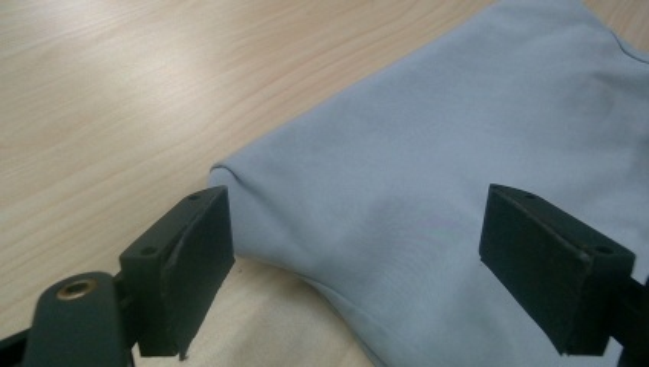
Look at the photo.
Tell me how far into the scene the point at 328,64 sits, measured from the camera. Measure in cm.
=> Close to 24.8 cm.
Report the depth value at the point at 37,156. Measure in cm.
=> Estimated at 17.6 cm.
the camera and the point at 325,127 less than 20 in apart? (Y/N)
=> Y
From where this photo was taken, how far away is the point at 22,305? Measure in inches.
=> 5.3 in.
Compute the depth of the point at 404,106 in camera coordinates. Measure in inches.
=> The point at 404,106 sits about 8.6 in away.
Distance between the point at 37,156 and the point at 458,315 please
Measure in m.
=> Somewhere around 0.225 m.
